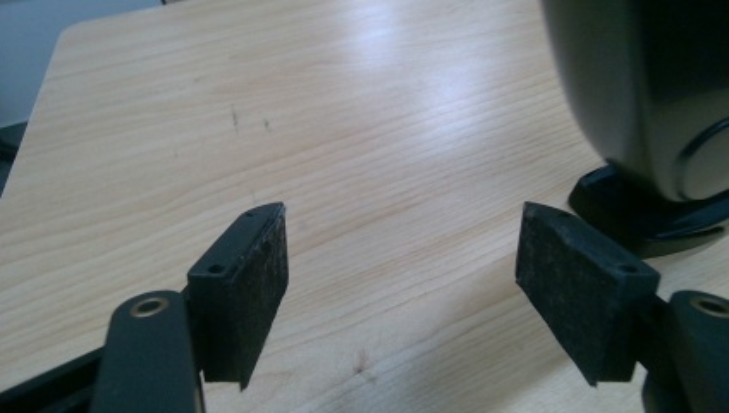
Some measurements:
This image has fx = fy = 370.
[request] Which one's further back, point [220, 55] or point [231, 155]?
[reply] point [220, 55]
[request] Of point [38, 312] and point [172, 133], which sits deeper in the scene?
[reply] point [172, 133]
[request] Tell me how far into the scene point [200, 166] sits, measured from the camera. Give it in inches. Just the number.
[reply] 9.4
